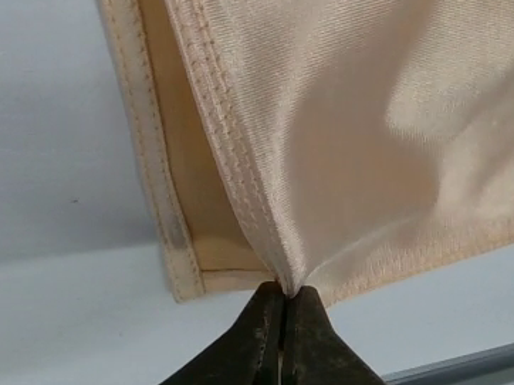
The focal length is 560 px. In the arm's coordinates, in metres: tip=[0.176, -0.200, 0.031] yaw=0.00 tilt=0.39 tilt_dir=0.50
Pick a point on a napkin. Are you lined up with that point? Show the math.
Napkin: at (491, 71)
Where the gripper would land: (278, 270)
Error right in the image: about 0.067 m
Error up in the image: about 0.044 m
Image right, in the arm's axes = (cos(yaw), sin(yaw)) = (cos(0.00), sin(0.00)) = (1.000, 0.000)
Image up, in the arm's axes = (-sin(yaw), cos(yaw)) = (0.000, 1.000)
Move = error right * image right + error up * image up = 0.067 * (1.000, 0.000) + 0.044 * (0.000, 1.000) = (0.067, 0.044) m
New position = tip + move = (0.176, -0.200) + (0.067, 0.044) = (0.243, -0.156) m
Length of the move = sqrt(0.067^2 + 0.044^2) = 0.080 m
Lined up (within 0.02 m)? 0.080 >= 0.02, so no
